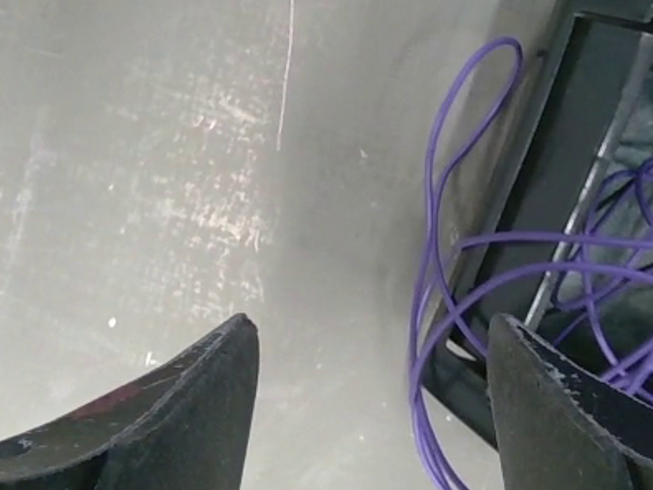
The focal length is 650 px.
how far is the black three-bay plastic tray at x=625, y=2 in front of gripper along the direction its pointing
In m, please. 0.051 m
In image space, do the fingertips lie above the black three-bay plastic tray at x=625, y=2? no
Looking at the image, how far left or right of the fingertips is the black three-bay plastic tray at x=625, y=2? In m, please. 0.056 m right
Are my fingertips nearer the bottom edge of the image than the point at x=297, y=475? no
